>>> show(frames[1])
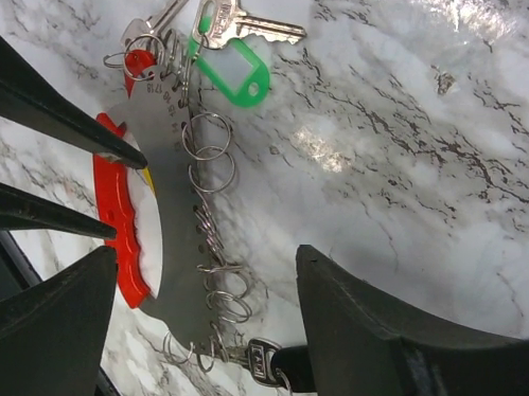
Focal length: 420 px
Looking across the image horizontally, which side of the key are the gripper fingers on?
Right.
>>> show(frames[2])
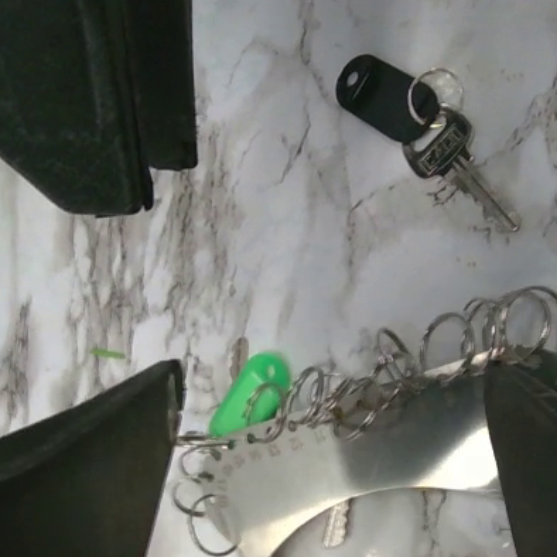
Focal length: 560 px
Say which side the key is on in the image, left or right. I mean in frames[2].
Right.
